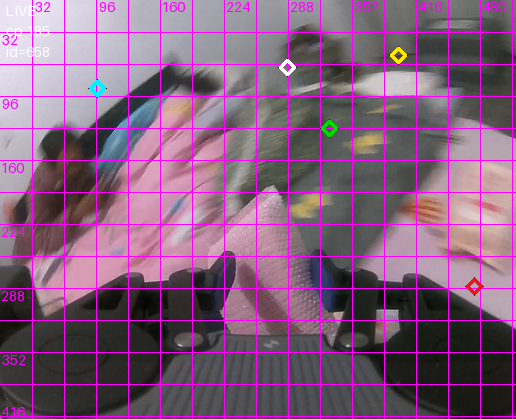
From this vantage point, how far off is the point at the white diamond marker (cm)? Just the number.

250.1

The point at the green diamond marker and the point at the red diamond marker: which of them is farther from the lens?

point at the green diamond marker

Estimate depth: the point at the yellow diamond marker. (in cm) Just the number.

206.6

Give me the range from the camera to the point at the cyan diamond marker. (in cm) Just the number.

176.4

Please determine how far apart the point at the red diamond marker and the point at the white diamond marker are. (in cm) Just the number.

266.7

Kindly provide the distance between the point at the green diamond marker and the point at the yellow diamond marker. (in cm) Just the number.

206.4

